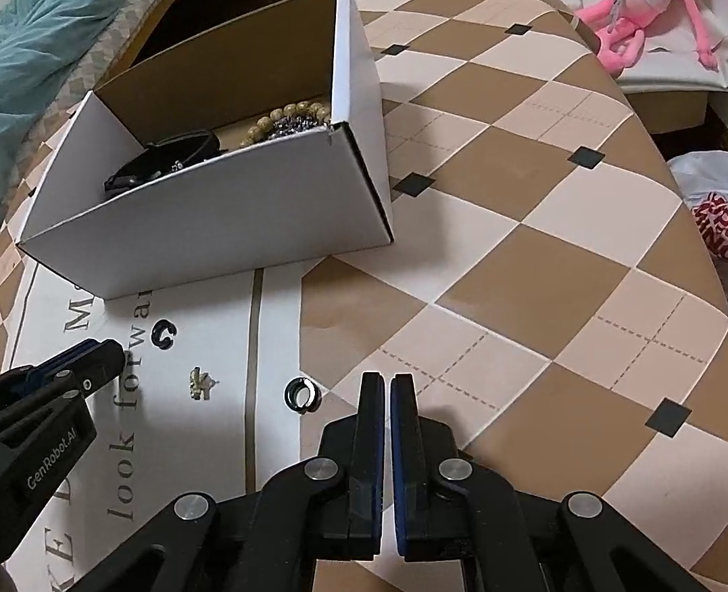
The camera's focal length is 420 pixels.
[INFO] z offset point <593, 80> from point <283, 420>: 1.0 in
[INFO] point <442, 245> ↔ point <543, 174> distance: 2.3 in
[INFO] camera proximity point <712, 174> vs point <442, 245>: Point <442, 245>
